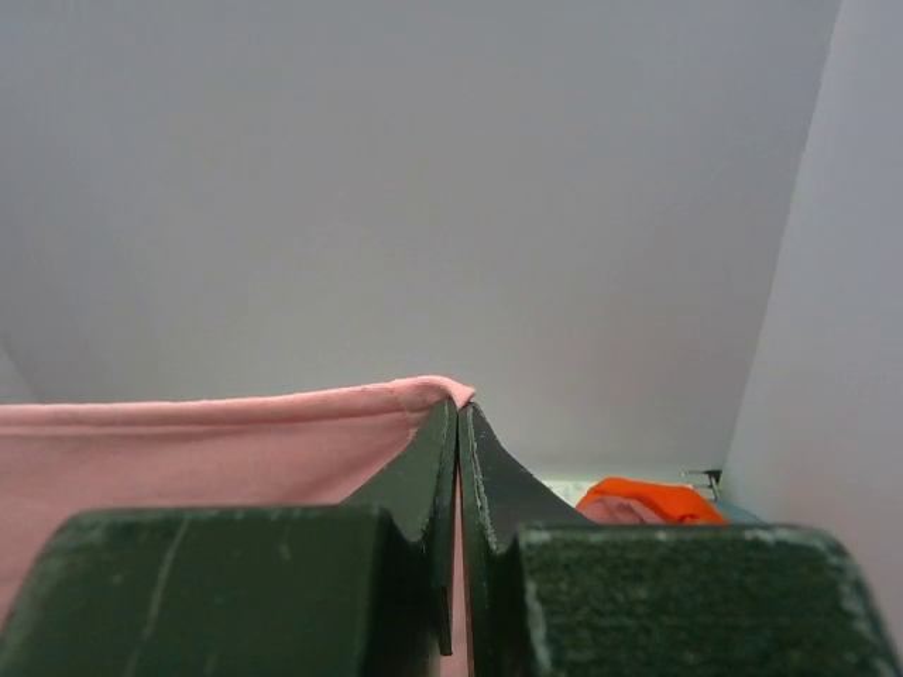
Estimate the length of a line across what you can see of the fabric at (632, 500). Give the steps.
True span ≈ 16.3 cm
Endpoints: (580, 500), (709, 502)
Apparent span = √((709 - 580)² + (502 - 500)²) = 129 px
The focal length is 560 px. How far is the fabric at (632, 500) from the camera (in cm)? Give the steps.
Depth = focal length · true span / apparent span = 560 · 16.3 / 129 = 70.8 cm
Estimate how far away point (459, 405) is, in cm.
13.8
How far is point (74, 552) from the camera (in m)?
0.032
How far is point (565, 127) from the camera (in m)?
0.640
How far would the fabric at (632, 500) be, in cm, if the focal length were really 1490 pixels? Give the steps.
Depth = focal length · true span / apparent span = 1490 · 16.3 / 129 = 188.3 cm
